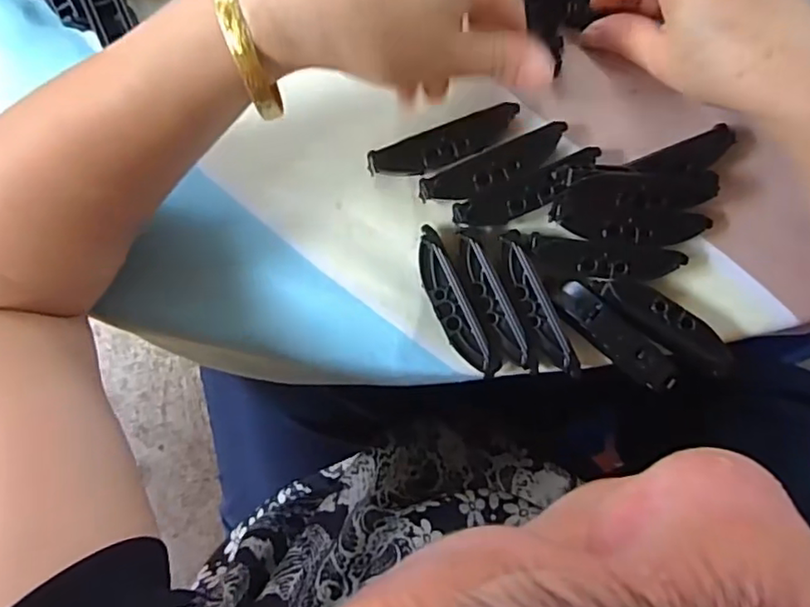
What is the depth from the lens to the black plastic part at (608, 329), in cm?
30.8
